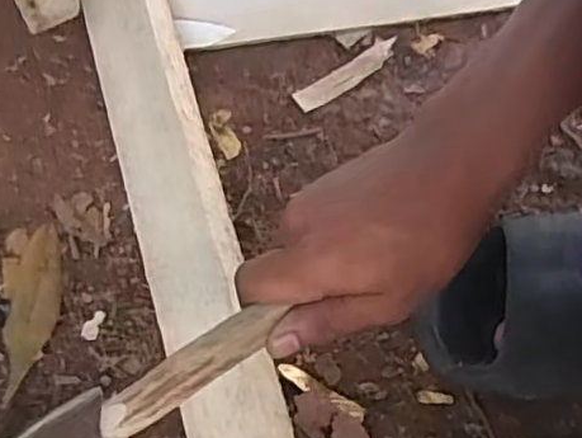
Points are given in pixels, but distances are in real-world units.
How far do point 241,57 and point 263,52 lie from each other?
1.8cm

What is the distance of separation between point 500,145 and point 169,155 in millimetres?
227

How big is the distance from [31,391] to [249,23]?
0.33 meters

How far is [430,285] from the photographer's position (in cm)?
35.4

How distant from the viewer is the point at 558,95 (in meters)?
0.34

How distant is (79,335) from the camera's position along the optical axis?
48.9 cm

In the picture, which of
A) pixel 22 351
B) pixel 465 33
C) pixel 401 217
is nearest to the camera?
pixel 401 217

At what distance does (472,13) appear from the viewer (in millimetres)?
645

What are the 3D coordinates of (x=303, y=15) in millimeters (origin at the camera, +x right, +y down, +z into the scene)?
(9, -161, 619)

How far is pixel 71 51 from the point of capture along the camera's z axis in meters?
0.60

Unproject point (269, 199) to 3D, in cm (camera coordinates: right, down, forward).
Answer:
(-1.6, -1.3, 55.1)

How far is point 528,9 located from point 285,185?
0.23 metres

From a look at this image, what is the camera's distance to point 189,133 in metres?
0.51

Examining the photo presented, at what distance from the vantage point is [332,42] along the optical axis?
62.3 centimetres

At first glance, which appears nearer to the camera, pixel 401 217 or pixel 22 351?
pixel 401 217

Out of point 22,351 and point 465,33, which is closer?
point 22,351

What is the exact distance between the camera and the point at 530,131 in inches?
13.48

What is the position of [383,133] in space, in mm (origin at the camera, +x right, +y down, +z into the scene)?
(68, -63, 586)

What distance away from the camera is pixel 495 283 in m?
0.48

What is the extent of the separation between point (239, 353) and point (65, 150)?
0.899 feet

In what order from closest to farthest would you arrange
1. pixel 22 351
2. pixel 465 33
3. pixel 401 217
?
pixel 401 217 → pixel 22 351 → pixel 465 33

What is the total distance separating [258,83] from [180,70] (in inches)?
3.07
